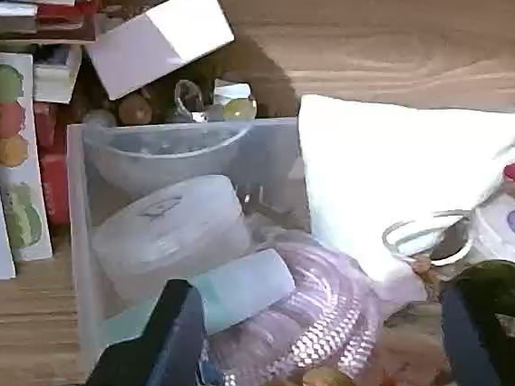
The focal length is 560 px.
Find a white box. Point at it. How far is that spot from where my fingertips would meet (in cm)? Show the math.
Where the fingertips would meet: at (323, 296), depth ≈ 13.1 cm
White box: at (161, 35), depth ≈ 26.5 cm
Forward = object depth - fingertip depth = 26.5 - 13.1 = 13.4 cm
Right of the fingertips ≈ -8.1 cm
Down from the fingertips ≈ -9.2 cm
Straight-line distance = sqrt(forward^2 + right^2 + down^2) = sqrt(13.4^2 + (-8.1)^2 + (-9.2)^2) = 18.2 cm
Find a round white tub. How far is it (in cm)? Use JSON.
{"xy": [171, 227], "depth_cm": 20.1}
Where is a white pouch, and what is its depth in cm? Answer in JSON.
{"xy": [398, 173], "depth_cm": 23.5}
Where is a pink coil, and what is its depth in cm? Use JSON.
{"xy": [316, 318], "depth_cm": 16.6}
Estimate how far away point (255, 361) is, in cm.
15.5
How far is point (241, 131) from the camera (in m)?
0.254
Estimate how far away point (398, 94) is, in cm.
42.8
